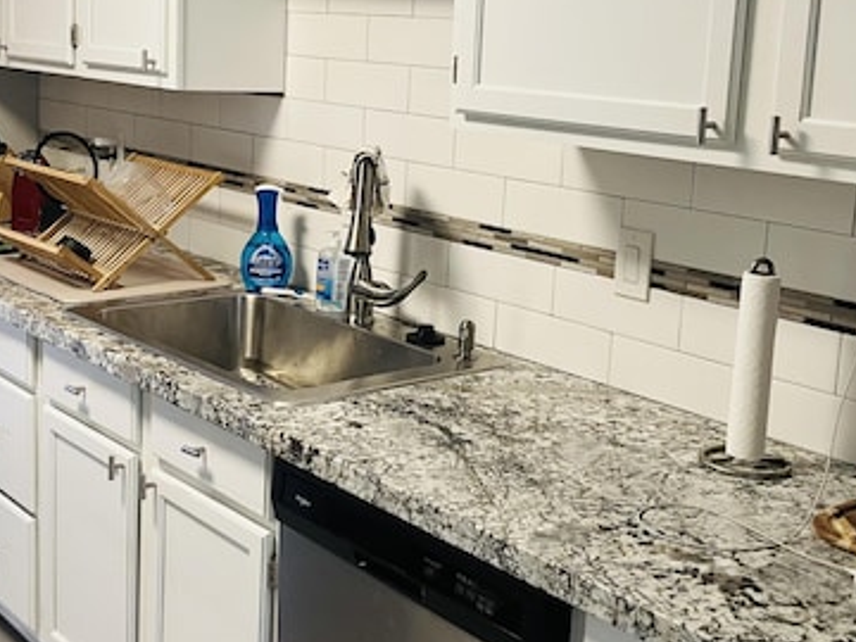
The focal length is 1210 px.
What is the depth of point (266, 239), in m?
2.861
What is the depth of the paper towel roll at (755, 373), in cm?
179.4
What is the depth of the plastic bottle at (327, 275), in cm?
272.9
